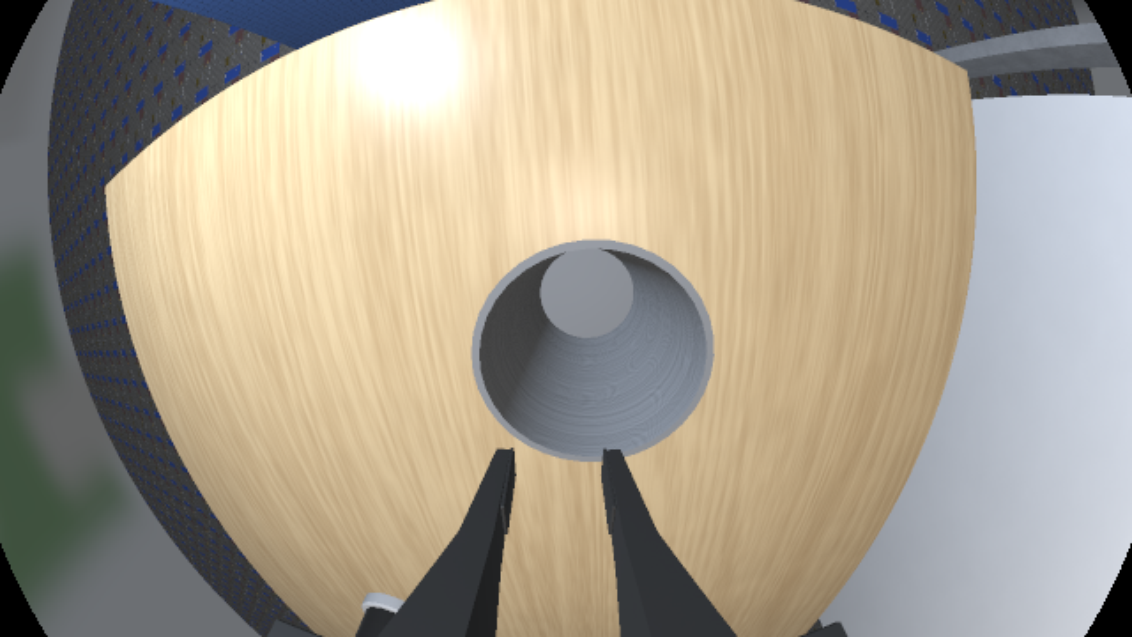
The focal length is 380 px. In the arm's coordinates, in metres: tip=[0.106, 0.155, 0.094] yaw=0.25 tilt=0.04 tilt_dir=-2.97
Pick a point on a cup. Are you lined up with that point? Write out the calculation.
Cup: at (593, 349)
Going straight down, the gripper lands at: (568, 311)
Gap right in the picture ≈ 0.016 m
Gap up in the picture ≈ -0.019 m
Picture right, in the arm's axes = (cos(yaw), sin(yaw)) = (cos(0.25), sin(0.25)) = (0.969, 0.247)
Picture up, in the arm's axes = (-sin(yaw), cos(yaw)) = (-0.247, 0.969)
Move = gap right * picture right + gap up * picture up = 0.016 * (0.969, 0.247) + (-0.019) * (-0.247, 0.969) = (0.020, -0.014) m
Target = tip + move = (0.106, 0.155) + (0.020, -0.014) = (0.126, 0.141) m
Distance to move = sqrt(0.020^2 + (-0.014)^2) = 0.024 m
Lined up (within 0.02 m)? 0.024 >= 0.02, so no
